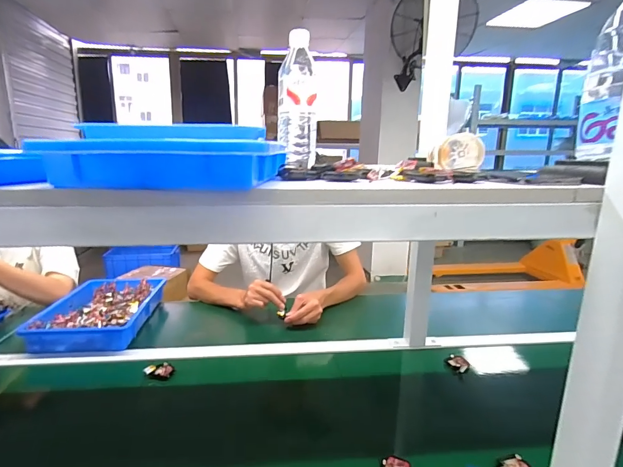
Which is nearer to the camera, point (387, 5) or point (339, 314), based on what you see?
point (339, 314)

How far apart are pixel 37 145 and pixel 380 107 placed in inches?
100.77

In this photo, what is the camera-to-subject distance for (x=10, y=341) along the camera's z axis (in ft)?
2.891

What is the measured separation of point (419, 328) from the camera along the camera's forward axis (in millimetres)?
847

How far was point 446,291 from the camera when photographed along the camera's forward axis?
8.998 ft

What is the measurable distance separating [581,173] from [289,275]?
0.848 m

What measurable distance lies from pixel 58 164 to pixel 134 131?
73 millimetres

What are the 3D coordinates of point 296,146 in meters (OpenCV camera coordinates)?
(-0.026, -0.137, 0.571)

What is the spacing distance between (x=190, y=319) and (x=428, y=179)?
3.045 feet

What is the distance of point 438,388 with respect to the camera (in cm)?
85.3

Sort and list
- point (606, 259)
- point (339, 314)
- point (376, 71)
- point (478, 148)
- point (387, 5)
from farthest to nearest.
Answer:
point (376, 71)
point (387, 5)
point (339, 314)
point (478, 148)
point (606, 259)

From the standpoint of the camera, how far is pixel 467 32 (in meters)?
2.191

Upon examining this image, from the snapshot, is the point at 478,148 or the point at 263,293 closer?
the point at 478,148

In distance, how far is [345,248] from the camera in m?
1.146

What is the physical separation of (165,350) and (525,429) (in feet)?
2.544

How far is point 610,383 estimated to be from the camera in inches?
16.17

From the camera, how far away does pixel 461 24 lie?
2203 millimetres

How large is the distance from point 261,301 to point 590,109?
2.435ft

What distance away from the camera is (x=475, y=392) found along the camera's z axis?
80.9 centimetres

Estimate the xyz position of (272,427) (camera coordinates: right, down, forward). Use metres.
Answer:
(-0.121, 0.580, 1.066)

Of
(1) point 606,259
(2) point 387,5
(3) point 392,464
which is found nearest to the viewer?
(1) point 606,259

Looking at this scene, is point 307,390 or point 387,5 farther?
point 387,5

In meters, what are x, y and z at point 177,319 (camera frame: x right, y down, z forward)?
(-0.423, 0.270, 1.101)
